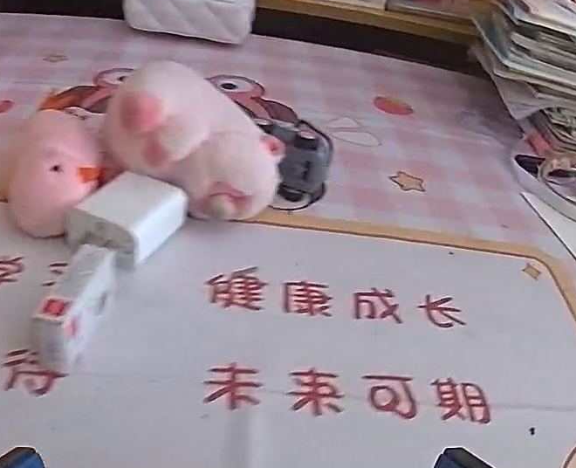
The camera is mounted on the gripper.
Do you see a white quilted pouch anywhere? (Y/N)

Y

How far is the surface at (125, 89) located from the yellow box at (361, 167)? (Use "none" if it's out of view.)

none

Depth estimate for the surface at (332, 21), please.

688 mm from the camera.

